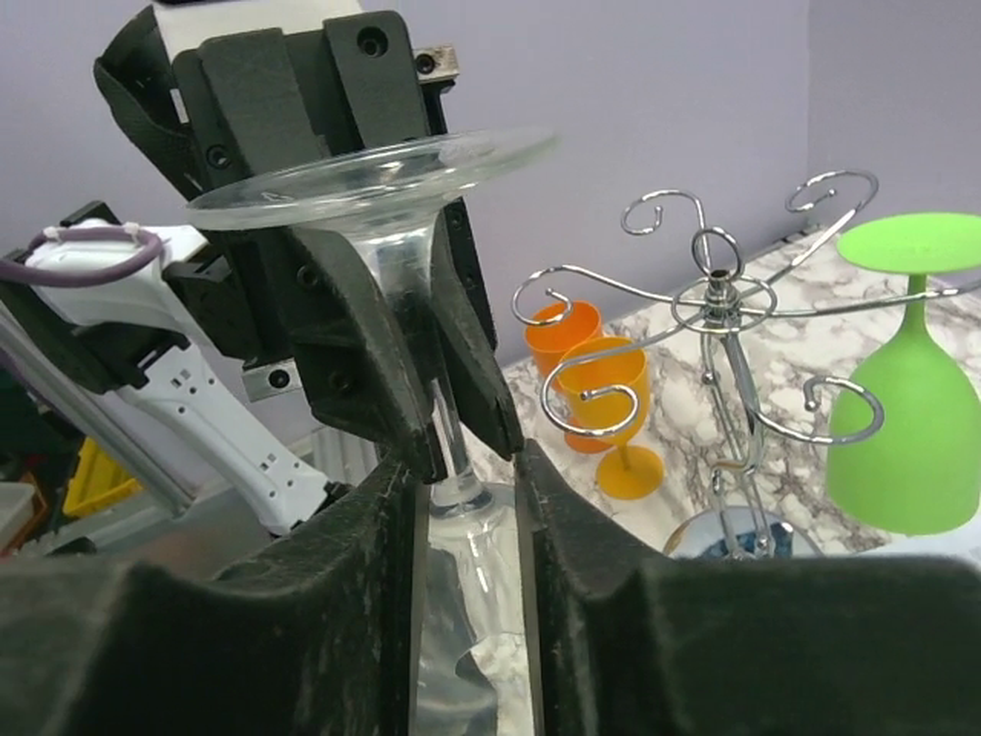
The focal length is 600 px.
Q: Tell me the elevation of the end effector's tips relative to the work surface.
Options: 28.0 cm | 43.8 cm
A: 43.8 cm
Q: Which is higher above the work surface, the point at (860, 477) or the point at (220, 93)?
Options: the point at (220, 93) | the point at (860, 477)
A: the point at (220, 93)
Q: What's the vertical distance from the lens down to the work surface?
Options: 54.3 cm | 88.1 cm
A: 54.3 cm
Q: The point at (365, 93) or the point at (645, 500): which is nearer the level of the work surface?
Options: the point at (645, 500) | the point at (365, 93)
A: the point at (645, 500)
